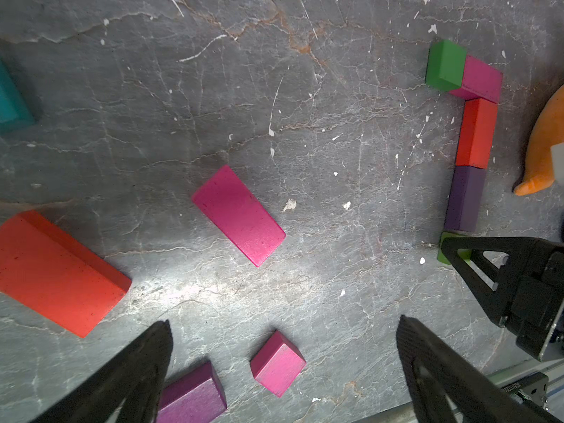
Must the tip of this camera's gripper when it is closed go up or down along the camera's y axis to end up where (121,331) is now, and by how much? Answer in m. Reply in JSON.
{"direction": "down", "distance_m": 0.021}

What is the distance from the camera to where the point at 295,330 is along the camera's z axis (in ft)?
0.636

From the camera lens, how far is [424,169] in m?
0.222

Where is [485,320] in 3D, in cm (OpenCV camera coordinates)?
(25.6, 12.9, 29.9)

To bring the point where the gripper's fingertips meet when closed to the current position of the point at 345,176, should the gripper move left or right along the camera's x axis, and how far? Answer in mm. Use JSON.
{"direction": "right", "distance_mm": 50}

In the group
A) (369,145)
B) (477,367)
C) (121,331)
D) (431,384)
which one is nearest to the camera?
(431,384)

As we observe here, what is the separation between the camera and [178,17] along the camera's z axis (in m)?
0.132

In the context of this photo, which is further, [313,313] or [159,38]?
[313,313]

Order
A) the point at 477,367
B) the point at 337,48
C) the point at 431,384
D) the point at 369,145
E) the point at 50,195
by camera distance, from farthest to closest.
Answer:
1. the point at 477,367
2. the point at 369,145
3. the point at 337,48
4. the point at 50,195
5. the point at 431,384

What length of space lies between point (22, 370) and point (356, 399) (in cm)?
25.0

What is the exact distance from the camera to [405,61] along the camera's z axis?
196 mm

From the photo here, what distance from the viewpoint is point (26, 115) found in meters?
0.111

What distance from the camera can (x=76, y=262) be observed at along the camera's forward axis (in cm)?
12.1

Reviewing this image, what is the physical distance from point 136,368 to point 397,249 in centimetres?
21.4

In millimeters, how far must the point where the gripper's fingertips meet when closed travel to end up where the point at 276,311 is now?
91

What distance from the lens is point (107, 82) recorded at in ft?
0.412

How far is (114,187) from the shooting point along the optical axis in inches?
5.28

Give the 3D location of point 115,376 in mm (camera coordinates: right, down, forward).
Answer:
(-47, 43, 68)

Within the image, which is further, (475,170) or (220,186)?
(475,170)

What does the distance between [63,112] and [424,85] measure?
0.262 m

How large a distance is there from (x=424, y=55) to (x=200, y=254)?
0.241 m

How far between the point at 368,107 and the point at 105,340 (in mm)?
236

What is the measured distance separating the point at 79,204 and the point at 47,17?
8.6 cm

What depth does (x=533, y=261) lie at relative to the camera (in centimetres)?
15.8

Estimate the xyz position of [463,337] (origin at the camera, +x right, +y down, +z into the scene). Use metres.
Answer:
(0.217, 0.141, 0.286)

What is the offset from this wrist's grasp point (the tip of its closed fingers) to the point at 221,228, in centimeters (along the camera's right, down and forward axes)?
(-3.8, -3.7, 4.9)

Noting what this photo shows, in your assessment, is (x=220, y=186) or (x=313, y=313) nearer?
(x=220, y=186)
